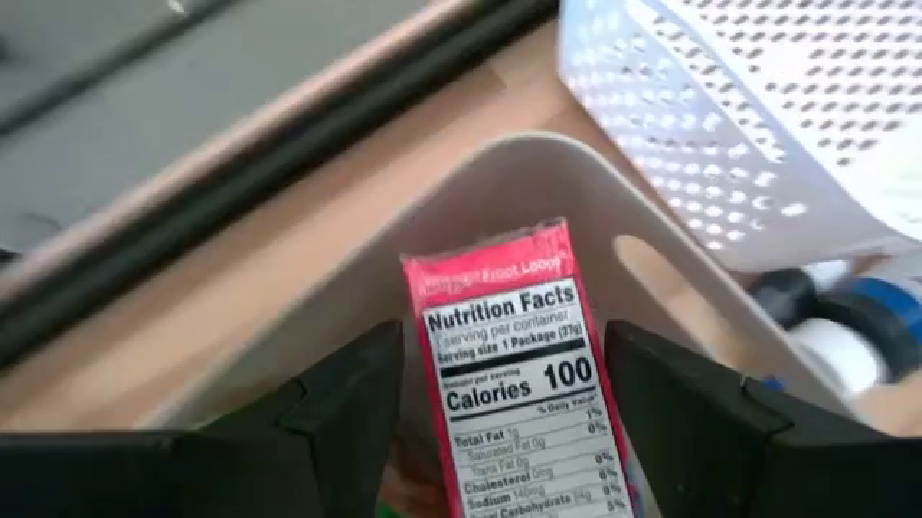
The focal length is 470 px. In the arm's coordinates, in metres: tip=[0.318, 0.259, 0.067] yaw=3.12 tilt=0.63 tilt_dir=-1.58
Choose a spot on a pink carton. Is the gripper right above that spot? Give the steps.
Pink carton: pixel (516, 369)
Where the gripper would land: (507, 344)
Offset right in the image ≈ 0.001 m
Offset up in the image ≈ -0.007 m
Image right, in the arm's axes = (cos(yaw), sin(yaw)) = (cos(3.12), sin(3.12)) = (-1.000, 0.022)
Image up, in the arm's axes = (-sin(yaw), cos(yaw)) = (-0.022, -1.000)
Move = offset right × image right + offset up × image up = 0.001 × (-1.000, 0.022) + (-0.007) × (-0.022, -1.000) = (-0.001, 0.007) m
Target = tip + move = (0.318, 0.259) + (-0.001, 0.007) = (0.317, 0.266) m
Distance to move = √((-0.001)² + 0.007²) = 0.007 m
Lined up (within 0.02 m)? 0.007 < 0.02, so yes
